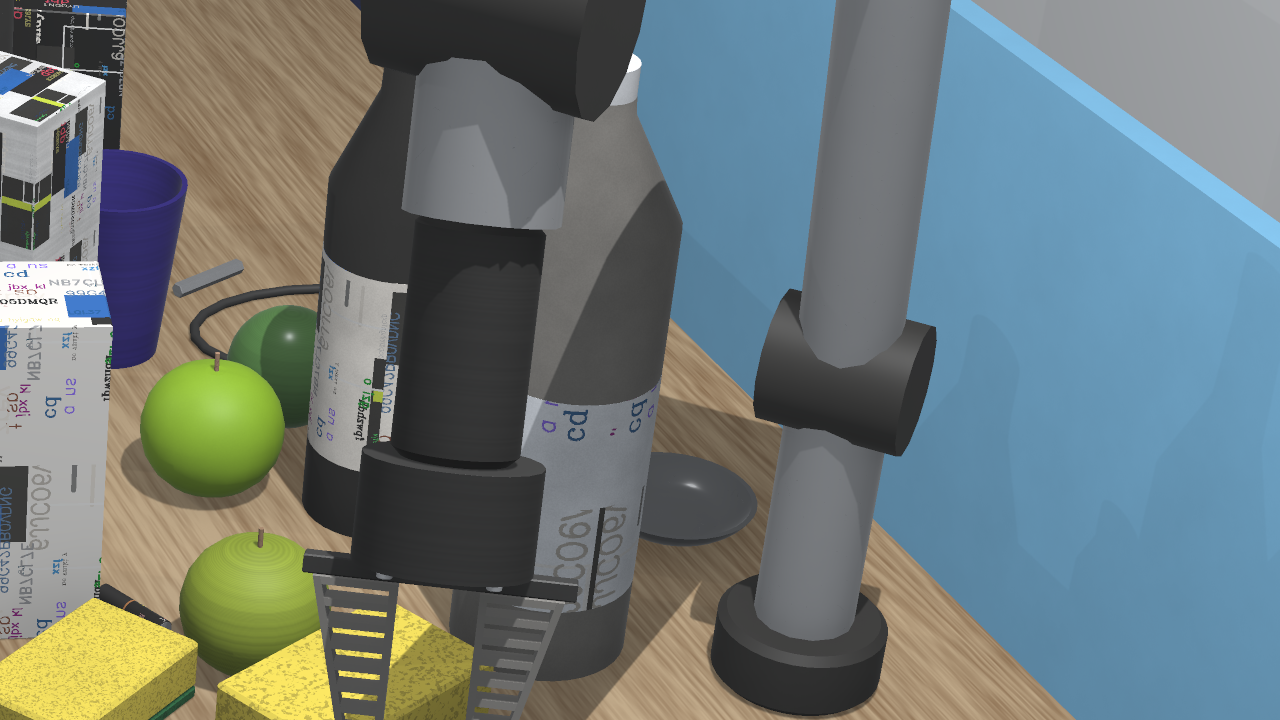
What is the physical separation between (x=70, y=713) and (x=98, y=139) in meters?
0.356

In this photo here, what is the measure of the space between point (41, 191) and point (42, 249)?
0.113ft

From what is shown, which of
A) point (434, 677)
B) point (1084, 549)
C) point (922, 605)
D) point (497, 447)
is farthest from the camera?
point (1084, 549)

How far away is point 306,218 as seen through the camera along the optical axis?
1.991 m

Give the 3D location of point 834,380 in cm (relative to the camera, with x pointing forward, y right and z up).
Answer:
(150.0, 9.0, -1.0)

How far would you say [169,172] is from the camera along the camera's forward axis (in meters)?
1.795

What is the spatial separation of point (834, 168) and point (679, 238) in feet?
0.309

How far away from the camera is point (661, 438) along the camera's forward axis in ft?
5.913

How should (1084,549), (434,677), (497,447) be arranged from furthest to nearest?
(1084,549) > (434,677) > (497,447)

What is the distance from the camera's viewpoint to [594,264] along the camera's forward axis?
1469 mm

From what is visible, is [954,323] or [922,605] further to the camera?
[954,323]

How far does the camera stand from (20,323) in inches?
58.04

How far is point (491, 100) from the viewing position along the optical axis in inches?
38.31

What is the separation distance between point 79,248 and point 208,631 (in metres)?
0.273

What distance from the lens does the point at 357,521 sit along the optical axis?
1.004 m

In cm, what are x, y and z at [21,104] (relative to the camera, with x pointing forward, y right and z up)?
(162.9, -31.2, 12.9)

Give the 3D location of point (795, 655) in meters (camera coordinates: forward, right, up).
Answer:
(1.560, 0.075, -0.143)

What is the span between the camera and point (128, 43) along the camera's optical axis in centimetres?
219.3

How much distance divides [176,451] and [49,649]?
0.602 ft

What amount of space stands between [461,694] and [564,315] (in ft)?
0.605

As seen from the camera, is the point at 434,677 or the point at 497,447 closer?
the point at 497,447

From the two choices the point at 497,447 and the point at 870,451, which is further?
the point at 870,451

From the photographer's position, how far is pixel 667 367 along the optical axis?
73.89 inches
